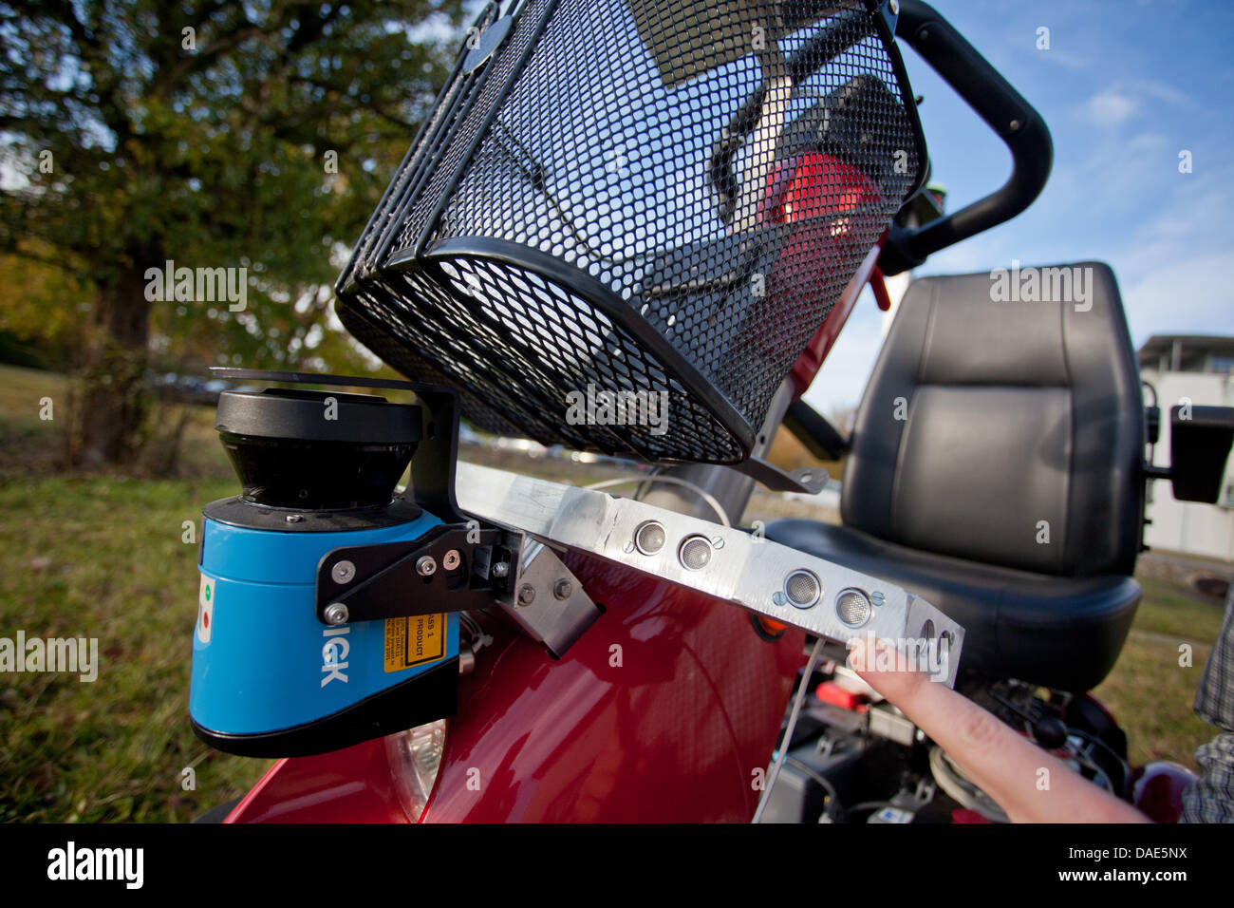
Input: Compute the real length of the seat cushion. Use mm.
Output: I'd say 416 millimetres.
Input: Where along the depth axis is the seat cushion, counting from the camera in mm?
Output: It's about 872 millimetres away.
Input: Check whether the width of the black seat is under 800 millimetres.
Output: Yes
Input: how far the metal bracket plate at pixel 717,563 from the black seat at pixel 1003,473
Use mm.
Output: Around 872 millimetres, point to point.
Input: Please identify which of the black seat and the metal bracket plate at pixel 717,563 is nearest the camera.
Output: The metal bracket plate is closest.
